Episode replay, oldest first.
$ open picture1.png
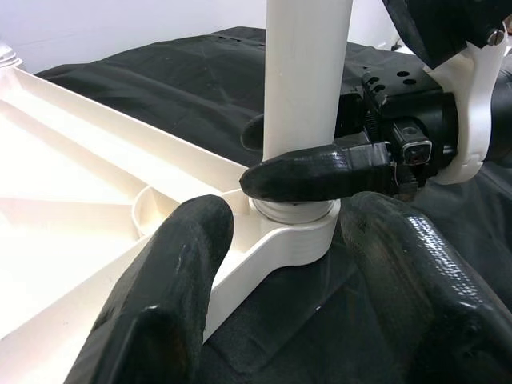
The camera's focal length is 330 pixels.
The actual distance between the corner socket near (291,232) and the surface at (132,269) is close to 10.7 cm.
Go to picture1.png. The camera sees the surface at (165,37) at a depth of 56.8 cm.
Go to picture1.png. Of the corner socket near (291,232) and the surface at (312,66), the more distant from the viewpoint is the corner socket near (291,232).
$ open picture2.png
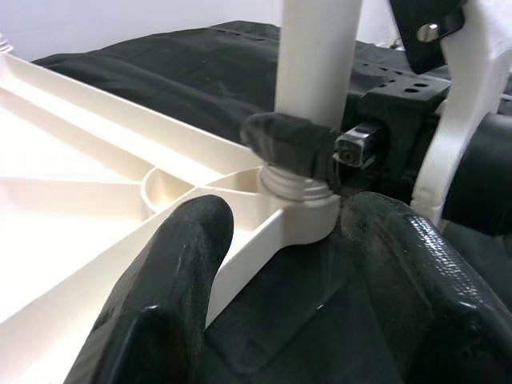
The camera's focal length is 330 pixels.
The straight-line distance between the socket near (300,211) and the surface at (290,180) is 1.9 cm.
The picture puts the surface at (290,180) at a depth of 16.4 cm.
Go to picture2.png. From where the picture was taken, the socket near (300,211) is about 17.1 cm away.
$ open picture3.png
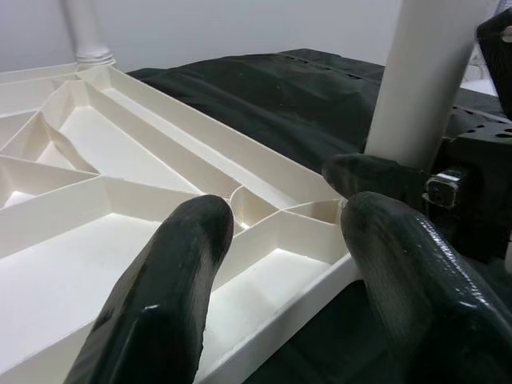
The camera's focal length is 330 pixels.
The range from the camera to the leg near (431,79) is 14.4 cm.
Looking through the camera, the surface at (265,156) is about 24.6 cm away.
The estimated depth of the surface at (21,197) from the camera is 20.8 cm.
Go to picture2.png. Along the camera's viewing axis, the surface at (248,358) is 13.7 cm out.
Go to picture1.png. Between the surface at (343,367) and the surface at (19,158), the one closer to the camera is the surface at (343,367).
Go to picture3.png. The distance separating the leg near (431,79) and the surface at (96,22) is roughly 39.4 cm.
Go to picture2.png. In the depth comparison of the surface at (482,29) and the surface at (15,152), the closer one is the surface at (482,29).
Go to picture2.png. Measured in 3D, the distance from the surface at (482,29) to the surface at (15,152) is 29.1 cm.
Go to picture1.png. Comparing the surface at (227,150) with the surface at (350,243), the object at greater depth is the surface at (227,150).
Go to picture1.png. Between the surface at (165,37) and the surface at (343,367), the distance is 58.9 cm.
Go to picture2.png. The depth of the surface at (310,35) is 13.8 cm.
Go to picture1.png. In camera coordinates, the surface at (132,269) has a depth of 6.6 cm.
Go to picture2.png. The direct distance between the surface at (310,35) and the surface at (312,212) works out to 8.6 cm.
